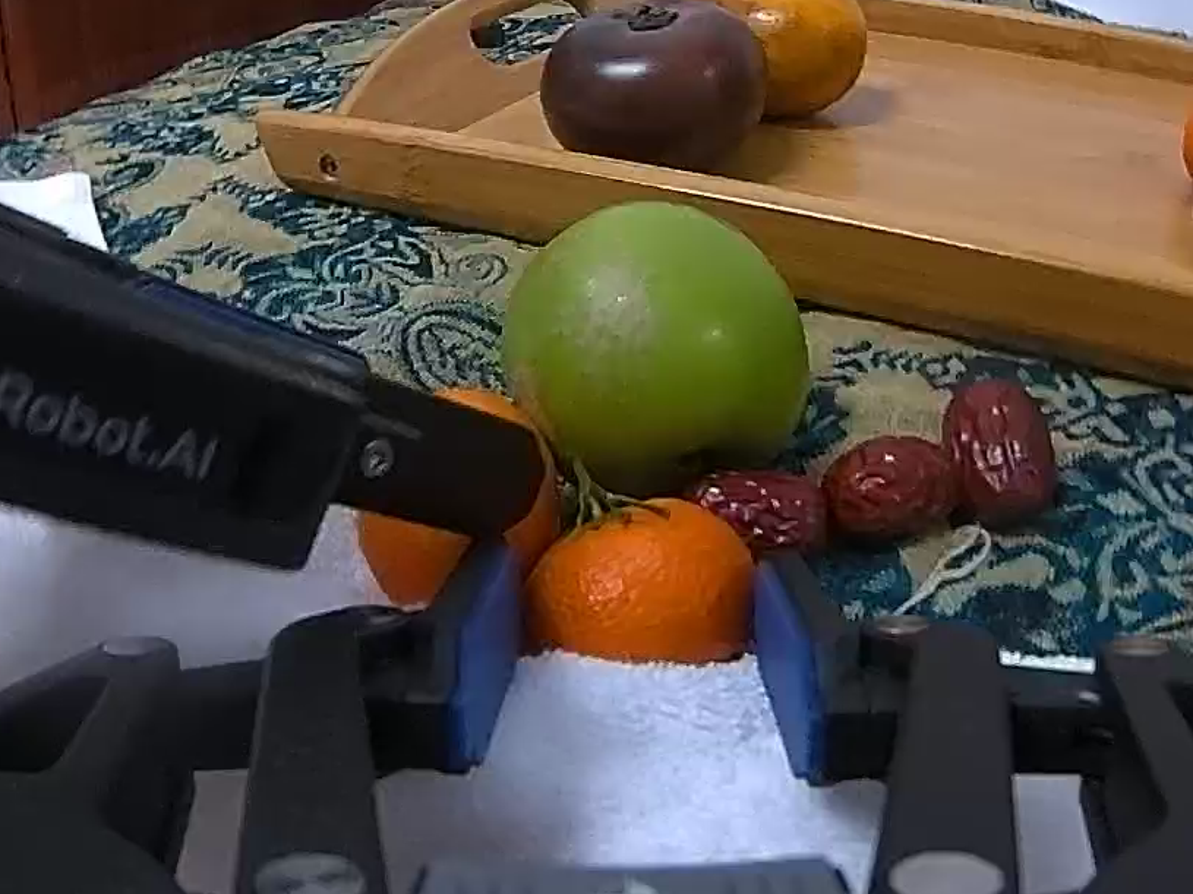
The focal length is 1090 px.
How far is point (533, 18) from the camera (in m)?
0.514
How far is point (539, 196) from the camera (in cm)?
28.8
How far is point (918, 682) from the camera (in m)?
0.087
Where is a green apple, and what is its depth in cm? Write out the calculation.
Pixel: (649, 343)
Endpoints: (512, 390), (793, 300)
Apparent size = √((793 - 512)² + (390 - 300)²) = 295 px
Real size ≈ 5.4 cm
Distance = focal length · real size / apparent size = 1090 · 5.4 / 295 = 20.0 cm
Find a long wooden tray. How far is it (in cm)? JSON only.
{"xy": [999, 183], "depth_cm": 31.2}
